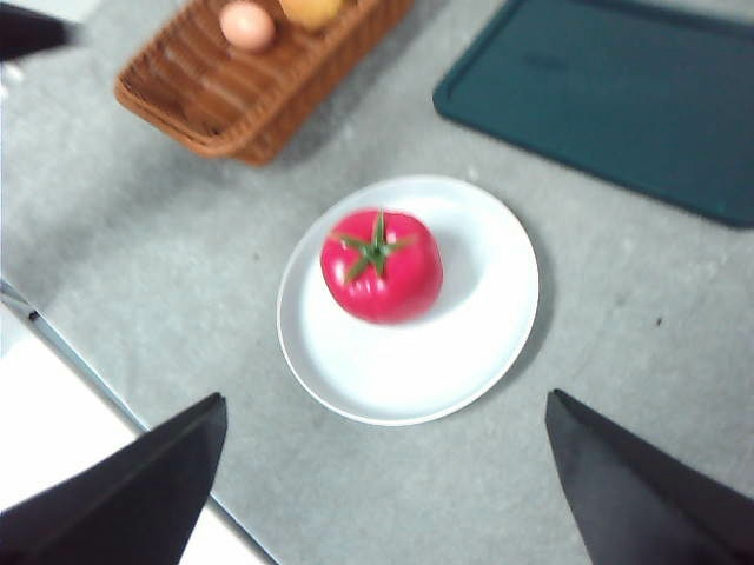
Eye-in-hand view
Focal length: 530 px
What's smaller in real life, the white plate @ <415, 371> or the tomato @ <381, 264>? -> the tomato
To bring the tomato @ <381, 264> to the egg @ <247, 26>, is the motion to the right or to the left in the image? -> left
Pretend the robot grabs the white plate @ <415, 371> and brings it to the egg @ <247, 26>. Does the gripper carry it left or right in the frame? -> left
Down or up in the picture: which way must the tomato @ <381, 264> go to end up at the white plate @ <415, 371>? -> down
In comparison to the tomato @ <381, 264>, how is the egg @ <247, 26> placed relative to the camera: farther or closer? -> farther
